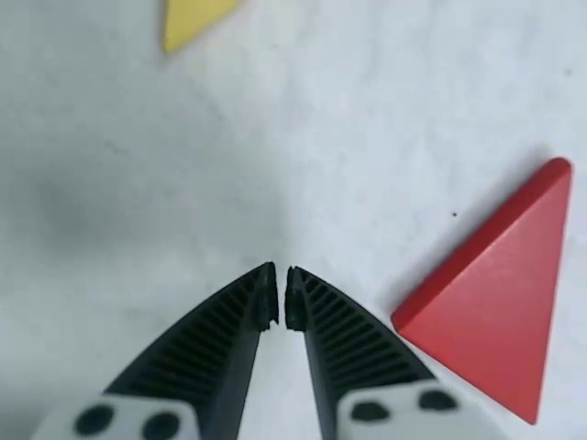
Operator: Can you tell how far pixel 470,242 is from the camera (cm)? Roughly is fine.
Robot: 12 cm
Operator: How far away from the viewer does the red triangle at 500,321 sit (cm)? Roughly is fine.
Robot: 12 cm
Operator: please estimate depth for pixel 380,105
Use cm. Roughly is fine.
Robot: 11 cm
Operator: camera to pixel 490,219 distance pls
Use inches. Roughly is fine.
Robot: 5 in
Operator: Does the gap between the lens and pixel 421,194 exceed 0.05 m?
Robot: yep
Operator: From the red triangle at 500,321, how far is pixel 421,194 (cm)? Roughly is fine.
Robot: 5 cm
